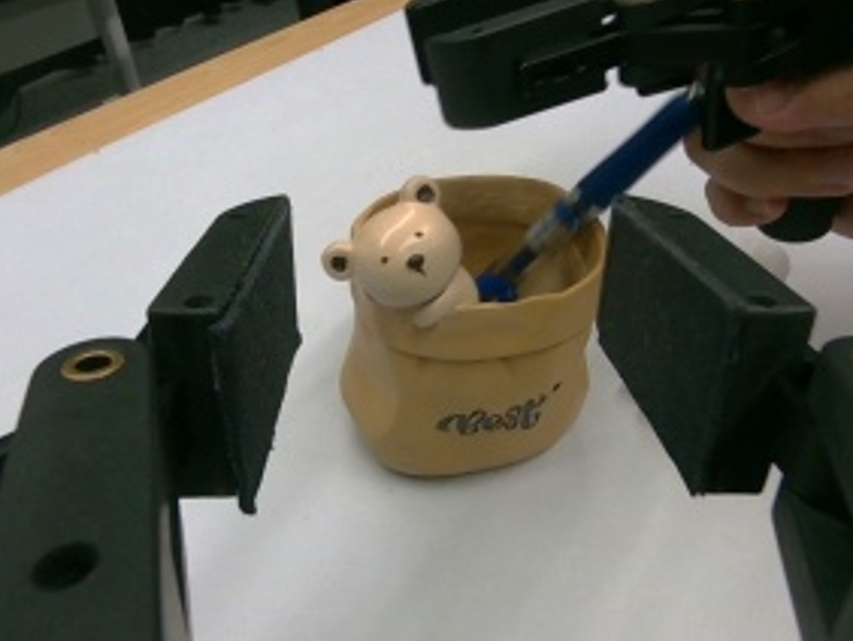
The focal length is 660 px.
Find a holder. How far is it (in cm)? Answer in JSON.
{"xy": [467, 331], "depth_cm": 18.0}
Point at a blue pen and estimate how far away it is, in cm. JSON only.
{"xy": [588, 195], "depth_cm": 19.1}
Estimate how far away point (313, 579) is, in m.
0.20
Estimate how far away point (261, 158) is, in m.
0.40
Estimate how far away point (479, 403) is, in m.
0.20
